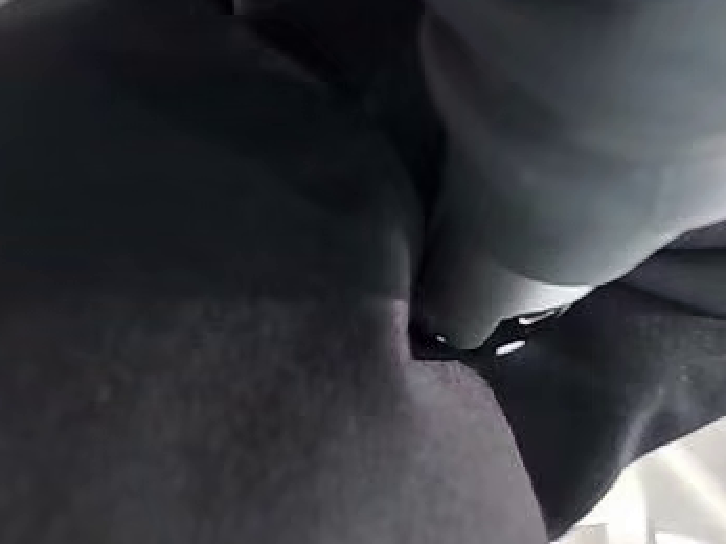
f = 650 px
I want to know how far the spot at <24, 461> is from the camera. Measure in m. 0.053 m
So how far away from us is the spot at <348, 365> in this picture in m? 0.073 m
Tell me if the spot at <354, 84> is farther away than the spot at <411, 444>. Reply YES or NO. YES
